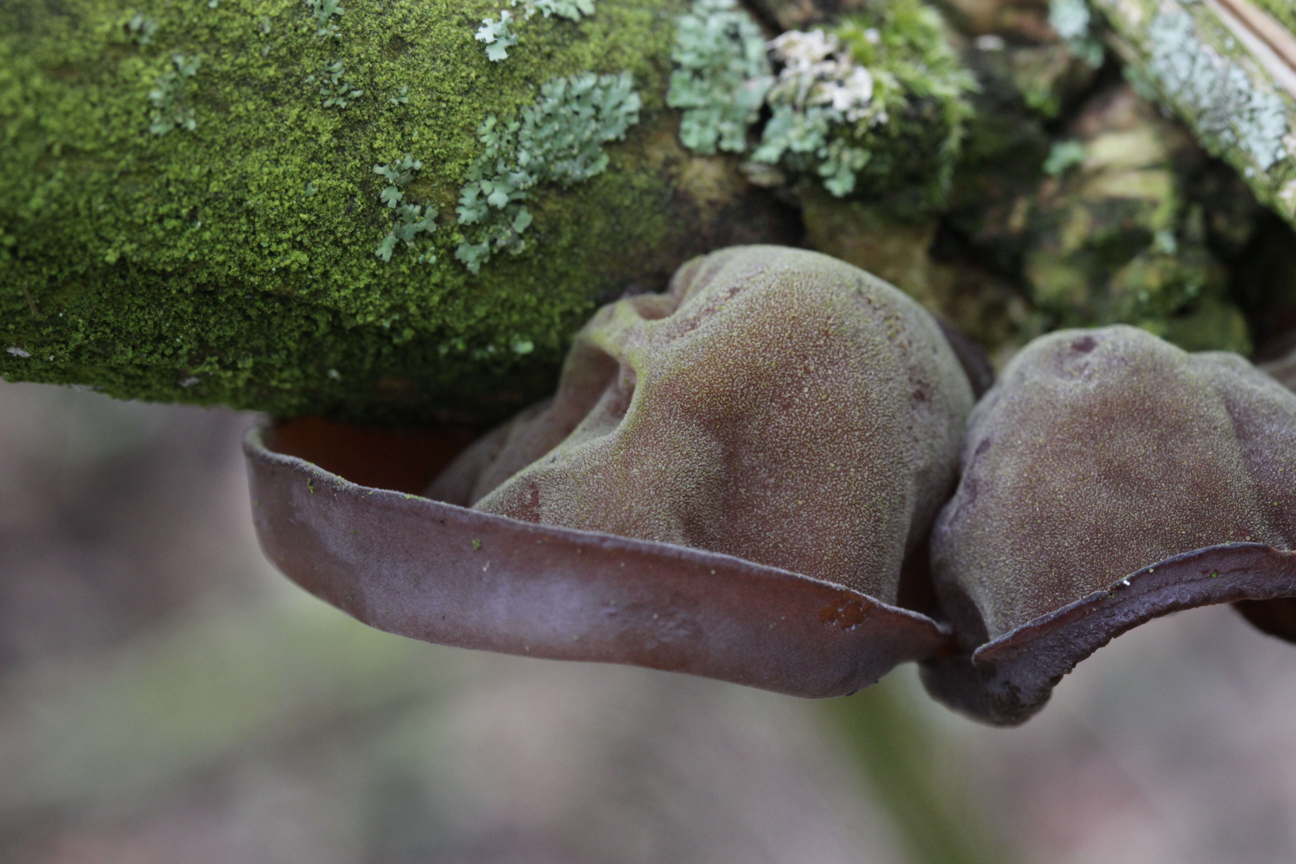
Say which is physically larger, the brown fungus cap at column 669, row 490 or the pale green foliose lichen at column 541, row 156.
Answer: The brown fungus cap is physically larger.
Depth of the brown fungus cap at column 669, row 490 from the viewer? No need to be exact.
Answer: Somewhere near 65 millimetres.
